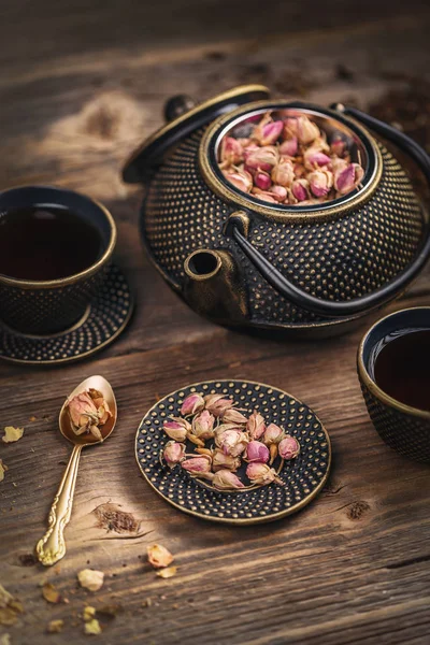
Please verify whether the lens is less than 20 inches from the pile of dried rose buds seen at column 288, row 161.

no

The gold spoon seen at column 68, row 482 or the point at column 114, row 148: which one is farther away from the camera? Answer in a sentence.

Ranking the gold spoon seen at column 68, row 482 and the point at column 114, row 148 by depth, the farther comes out as the point at column 114, row 148.

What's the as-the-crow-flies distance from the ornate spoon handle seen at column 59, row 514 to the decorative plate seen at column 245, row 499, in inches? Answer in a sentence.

The straight-line distance between the ornate spoon handle seen at column 59, row 514 and the decorative plate seen at column 245, row 499 is 3.7 inches.

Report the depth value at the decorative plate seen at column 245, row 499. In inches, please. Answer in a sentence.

Looking through the camera, the decorative plate seen at column 245, row 499 is about 25.5 inches away.

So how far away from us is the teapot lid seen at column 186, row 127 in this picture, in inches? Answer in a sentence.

The teapot lid seen at column 186, row 127 sits 29.0 inches from the camera.

